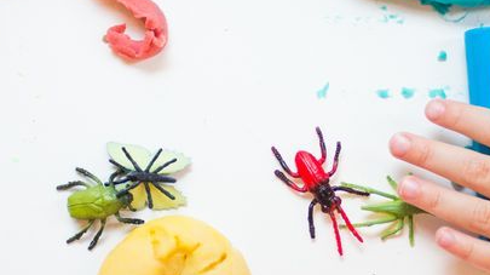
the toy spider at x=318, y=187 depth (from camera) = 498 mm
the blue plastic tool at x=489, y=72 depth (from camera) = 501 mm
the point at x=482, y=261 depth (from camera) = 485 mm
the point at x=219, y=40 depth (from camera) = 512 mm
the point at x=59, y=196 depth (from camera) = 499 mm
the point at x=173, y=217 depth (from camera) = 493 mm
